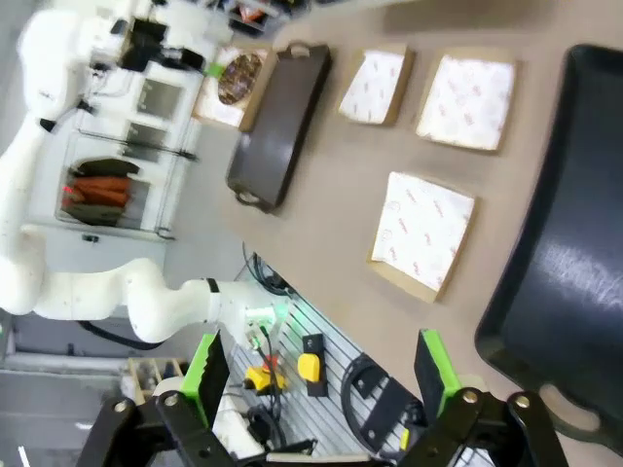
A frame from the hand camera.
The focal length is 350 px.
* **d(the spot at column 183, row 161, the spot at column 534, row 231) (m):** 4.04
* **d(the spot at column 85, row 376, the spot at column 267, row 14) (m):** 4.30
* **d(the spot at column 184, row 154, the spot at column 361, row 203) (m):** 3.70
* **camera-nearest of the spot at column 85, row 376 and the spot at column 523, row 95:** spot at column 523, row 95
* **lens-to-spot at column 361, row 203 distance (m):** 0.57
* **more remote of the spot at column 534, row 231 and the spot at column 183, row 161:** spot at column 183, row 161
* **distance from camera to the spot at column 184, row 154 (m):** 3.79
